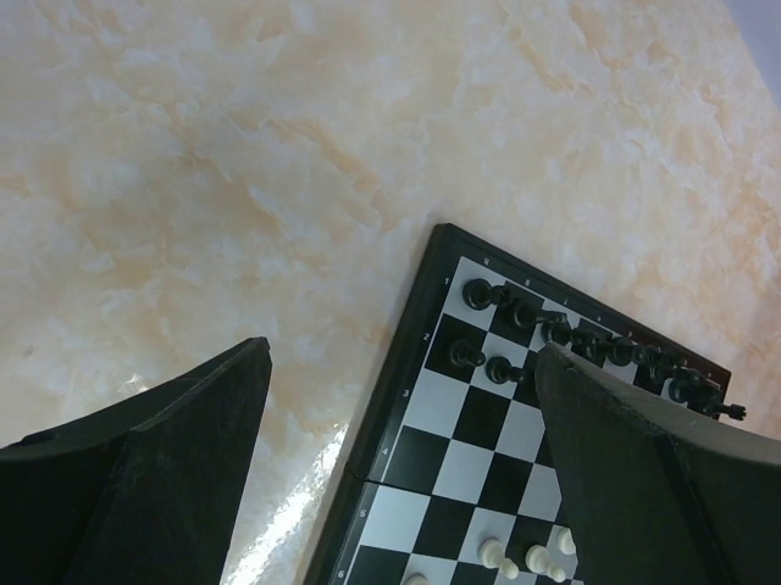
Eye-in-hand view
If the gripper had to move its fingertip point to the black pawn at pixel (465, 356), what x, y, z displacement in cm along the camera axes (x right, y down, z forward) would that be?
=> [3.6, 1.4, 10.4]
